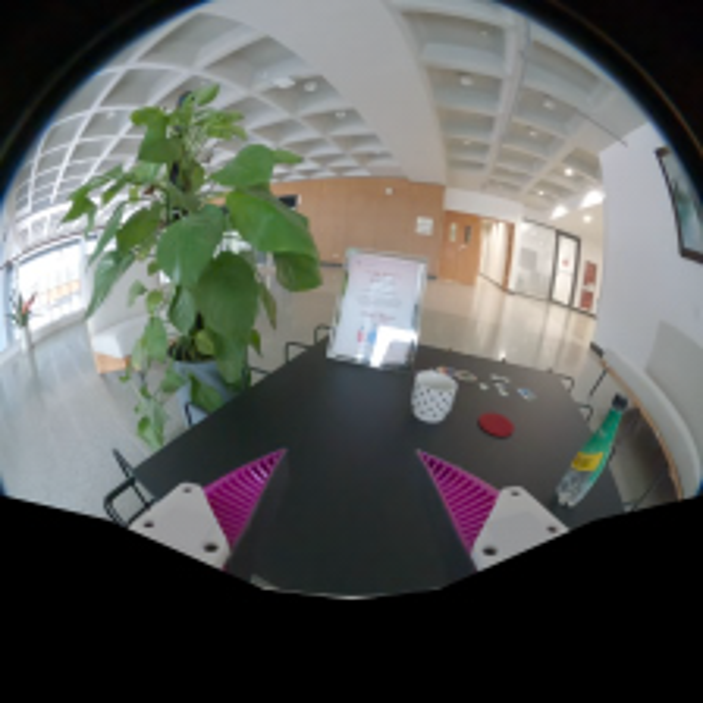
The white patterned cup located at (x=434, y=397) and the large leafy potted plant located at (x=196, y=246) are 53 cm apart.
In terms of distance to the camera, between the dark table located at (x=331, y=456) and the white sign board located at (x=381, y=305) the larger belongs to the white sign board.
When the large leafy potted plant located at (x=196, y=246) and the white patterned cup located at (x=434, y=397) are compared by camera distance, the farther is the white patterned cup.
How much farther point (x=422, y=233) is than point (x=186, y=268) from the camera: 602 cm.
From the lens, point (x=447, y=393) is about 51 cm away.
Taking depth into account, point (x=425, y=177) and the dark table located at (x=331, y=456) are 708 cm apart.
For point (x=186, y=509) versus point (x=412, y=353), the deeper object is point (x=412, y=353).
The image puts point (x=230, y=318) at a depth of 60 cm.
